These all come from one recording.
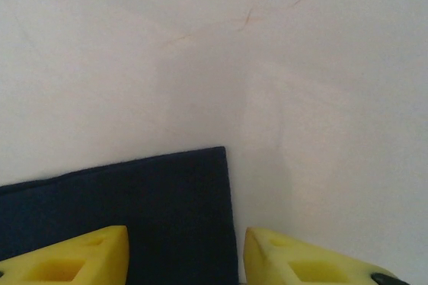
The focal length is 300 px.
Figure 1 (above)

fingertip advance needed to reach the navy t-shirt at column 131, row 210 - 7 millimetres.
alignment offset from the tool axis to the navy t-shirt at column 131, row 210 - Left 18 millimetres, then up 6 millimetres.
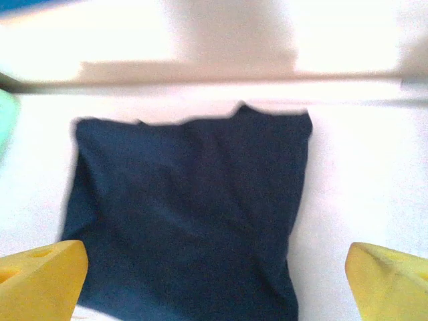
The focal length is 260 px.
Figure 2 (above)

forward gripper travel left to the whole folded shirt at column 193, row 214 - 131 millimetres.
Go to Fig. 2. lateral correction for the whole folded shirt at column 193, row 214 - Left.
